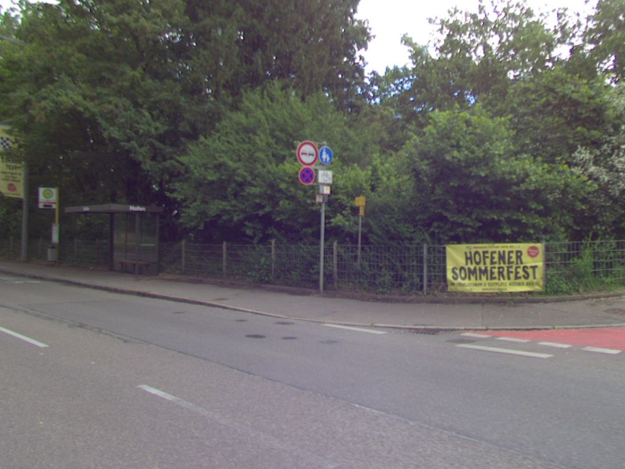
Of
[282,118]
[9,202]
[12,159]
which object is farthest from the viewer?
[9,202]

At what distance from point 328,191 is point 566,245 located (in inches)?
226

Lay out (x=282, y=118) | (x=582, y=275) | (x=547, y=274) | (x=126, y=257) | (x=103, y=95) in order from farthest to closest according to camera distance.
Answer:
(x=126, y=257) → (x=103, y=95) → (x=282, y=118) → (x=582, y=275) → (x=547, y=274)

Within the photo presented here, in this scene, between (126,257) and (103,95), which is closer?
(103,95)

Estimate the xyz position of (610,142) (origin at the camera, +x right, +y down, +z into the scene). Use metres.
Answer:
(6.89, -2.06, 13.43)

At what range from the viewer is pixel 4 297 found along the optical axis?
53.0ft

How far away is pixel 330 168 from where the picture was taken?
15.3 meters

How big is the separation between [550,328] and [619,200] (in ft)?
16.3

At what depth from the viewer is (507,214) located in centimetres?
1251

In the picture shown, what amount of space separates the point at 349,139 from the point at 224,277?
5.60 metres

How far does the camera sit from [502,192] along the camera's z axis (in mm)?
13175

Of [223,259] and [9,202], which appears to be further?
[9,202]

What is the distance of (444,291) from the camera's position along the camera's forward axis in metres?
12.8

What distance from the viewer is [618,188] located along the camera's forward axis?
12443 mm

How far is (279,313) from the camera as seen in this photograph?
12.3m

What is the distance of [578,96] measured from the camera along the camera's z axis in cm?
1338

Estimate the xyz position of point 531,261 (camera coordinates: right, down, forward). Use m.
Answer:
(4.57, 0.56, 12.30)

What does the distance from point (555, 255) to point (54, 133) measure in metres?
22.2

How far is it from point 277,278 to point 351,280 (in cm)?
275

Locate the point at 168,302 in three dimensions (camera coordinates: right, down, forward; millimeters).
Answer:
(-3505, 1617, 15085)

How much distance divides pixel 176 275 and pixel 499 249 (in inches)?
457

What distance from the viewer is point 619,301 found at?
11.8 metres
